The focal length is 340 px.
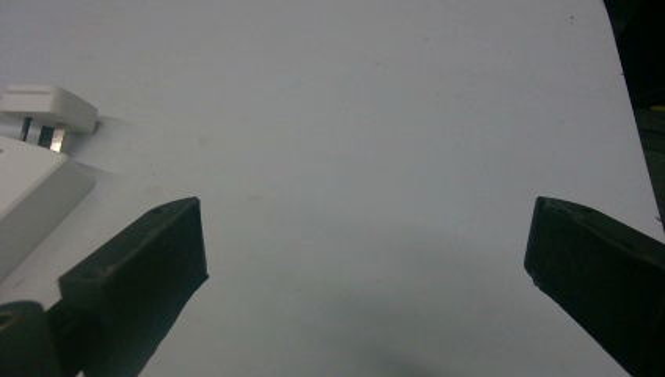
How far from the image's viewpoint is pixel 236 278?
0.517 feet

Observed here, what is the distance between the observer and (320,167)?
19.8 cm

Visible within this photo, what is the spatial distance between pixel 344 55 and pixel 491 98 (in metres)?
0.113

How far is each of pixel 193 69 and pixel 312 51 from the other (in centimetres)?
9.3

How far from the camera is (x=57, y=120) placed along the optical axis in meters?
0.197

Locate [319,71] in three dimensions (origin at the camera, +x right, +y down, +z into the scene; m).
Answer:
(-0.009, -0.087, 0.254)

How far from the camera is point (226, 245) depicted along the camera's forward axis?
16.8 centimetres

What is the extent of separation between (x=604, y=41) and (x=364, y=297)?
11.35 inches

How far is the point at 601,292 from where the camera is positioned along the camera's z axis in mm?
71

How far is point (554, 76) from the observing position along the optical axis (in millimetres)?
245

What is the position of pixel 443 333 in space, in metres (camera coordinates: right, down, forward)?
(0.046, 0.061, 0.141)

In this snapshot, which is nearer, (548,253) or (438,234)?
(548,253)

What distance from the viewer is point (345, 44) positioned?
277mm

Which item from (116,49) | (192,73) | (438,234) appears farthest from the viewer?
(116,49)

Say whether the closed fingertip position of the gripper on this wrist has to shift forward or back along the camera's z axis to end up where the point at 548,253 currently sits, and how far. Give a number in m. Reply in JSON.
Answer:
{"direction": "back", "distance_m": 0.029}

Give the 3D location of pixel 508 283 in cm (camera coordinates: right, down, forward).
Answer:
(8.0, 4.3, 15.3)

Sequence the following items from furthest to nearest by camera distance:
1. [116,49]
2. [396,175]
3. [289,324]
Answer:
[116,49]
[396,175]
[289,324]

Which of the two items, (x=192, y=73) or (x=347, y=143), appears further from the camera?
(x=192, y=73)

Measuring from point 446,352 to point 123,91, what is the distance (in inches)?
10.36

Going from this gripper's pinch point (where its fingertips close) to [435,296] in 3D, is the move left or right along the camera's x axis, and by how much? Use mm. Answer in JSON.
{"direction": "right", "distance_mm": 37}

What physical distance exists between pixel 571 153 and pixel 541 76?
0.076 metres

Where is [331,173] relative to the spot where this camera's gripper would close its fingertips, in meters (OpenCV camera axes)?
(-0.009, -0.015, 0.082)

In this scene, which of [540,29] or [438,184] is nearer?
[438,184]

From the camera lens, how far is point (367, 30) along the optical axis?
0.289 m

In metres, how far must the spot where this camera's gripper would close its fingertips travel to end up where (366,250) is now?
0.058

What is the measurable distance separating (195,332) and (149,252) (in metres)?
0.091

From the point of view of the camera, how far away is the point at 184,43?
0.932 ft
